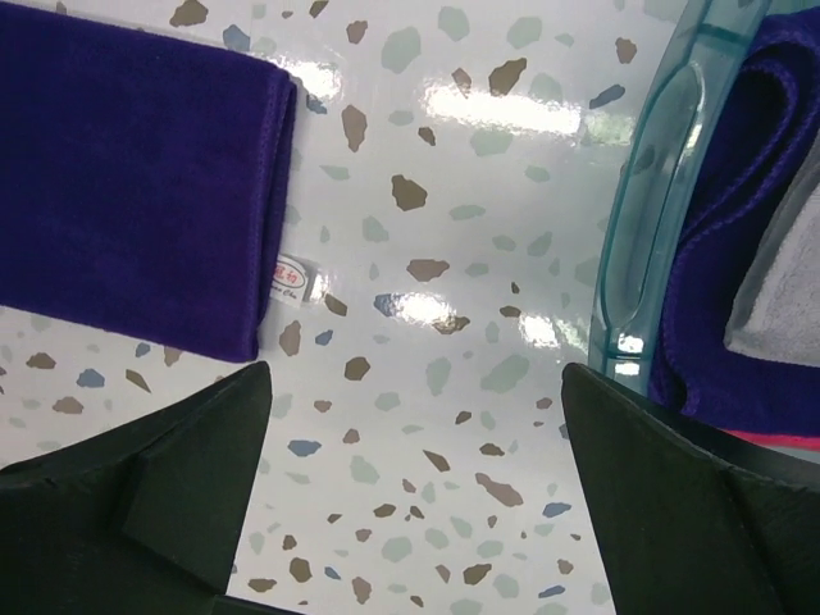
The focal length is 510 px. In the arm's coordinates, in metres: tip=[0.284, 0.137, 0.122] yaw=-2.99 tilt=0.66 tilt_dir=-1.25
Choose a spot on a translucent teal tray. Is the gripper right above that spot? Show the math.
Translucent teal tray: pixel (715, 31)
Where the gripper would land: (445, 300)
Offset right in the picture ≈ 0.083 m
Offset up in the picture ≈ 0.099 m
Picture right, in the arm's axes = (cos(yaw), sin(yaw)) = (cos(-2.99), sin(-2.99)) = (-0.989, -0.151)
Picture up, in the arm's axes = (-sin(yaw), cos(yaw)) = (0.151, -0.989)
Move = offset right · picture right + offset up · picture up = 0.083 · (-0.989, -0.151) + 0.099 · (0.151, -0.989) = (-0.067, -0.110) m
Goal = tip + move = (0.284, 0.137) + (-0.067, -0.110) = (0.217, 0.027) m
Distance to move = √((-0.067)² + (-0.110)²) = 0.129 m
Lined up (within 0.02 m)? 0.129 ≥ 0.02, so no
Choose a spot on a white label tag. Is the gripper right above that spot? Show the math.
White label tag: pixel (291, 278)
Where the gripper would land: (445, 300)
Offset right in the picture ≈ -0.081 m
Offset up in the picture ≈ 0.010 m
Picture right, in the arm's axes = (cos(yaw), sin(yaw)) = (cos(-2.99), sin(-2.99)) = (-0.989, -0.151)
Picture up, in the arm's axes = (-sin(yaw), cos(yaw)) = (0.151, -0.989)
Move = offset right · picture right + offset up · picture up = -0.081 · (-0.989, -0.151) + 0.010 · (0.151, -0.989) = (0.082, 0.002) m
Goal = tip + move = (0.284, 0.137) + (0.082, 0.002) = (0.366, 0.139) m
Distance to move = √(0.082² + 0.002²) = 0.082 m
Lined up (within 0.02 m)? 0.082 ≥ 0.02, so no
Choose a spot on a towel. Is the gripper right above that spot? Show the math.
Towel: pixel (146, 141)
Where the gripper would land: (445, 300)
Offset right in the picture ≈ -0.149 m
Offset up in the picture ≈ 0.079 m
Picture right, in the arm's axes = (cos(yaw), sin(yaw)) = (cos(-2.99), sin(-2.99)) = (-0.989, -0.151)
Picture up, in the arm's axes = (-sin(yaw), cos(yaw)) = (0.151, -0.989)
Move = offset right · picture right + offset up · picture up = -0.149 · (-0.989, -0.151) + 0.079 · (0.151, -0.989) = (0.159, -0.056) m
Goal = tip + move = (0.284, 0.137) + (0.159, -0.056) = (0.443, 0.081) m
Distance to move = √(0.159² + (-0.056)²) = 0.169 m
Lined up (within 0.02 m)? 0.169 ≥ 0.02, so no
